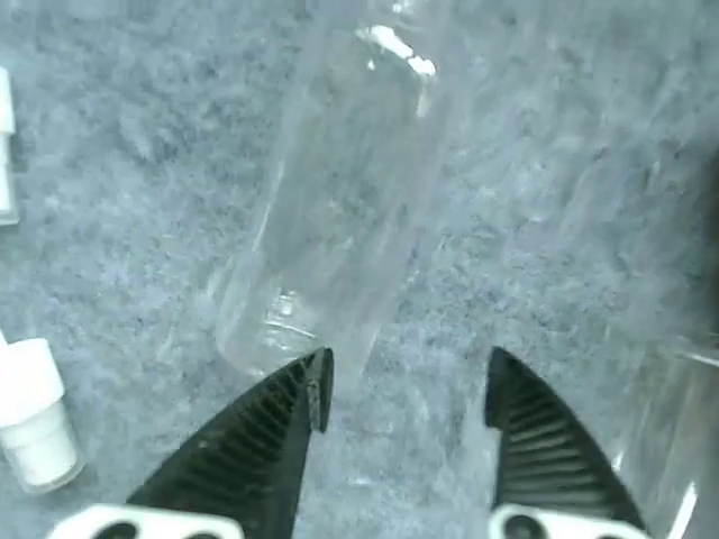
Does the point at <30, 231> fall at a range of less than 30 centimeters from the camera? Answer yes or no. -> yes
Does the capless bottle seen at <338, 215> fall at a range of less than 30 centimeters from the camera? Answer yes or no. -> yes
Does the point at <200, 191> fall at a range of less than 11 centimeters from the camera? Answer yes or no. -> no
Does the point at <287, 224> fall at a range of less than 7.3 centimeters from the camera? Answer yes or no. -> no
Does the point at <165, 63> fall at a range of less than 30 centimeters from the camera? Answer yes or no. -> yes
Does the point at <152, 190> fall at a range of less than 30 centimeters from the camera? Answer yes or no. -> yes
